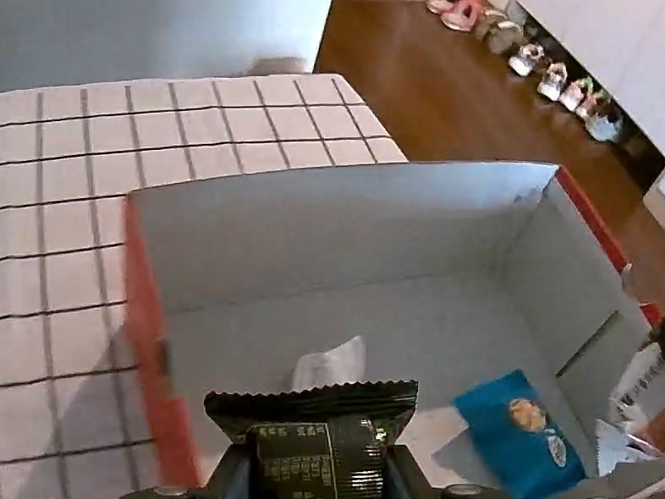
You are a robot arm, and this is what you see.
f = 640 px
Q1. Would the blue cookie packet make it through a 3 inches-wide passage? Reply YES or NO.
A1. YES.

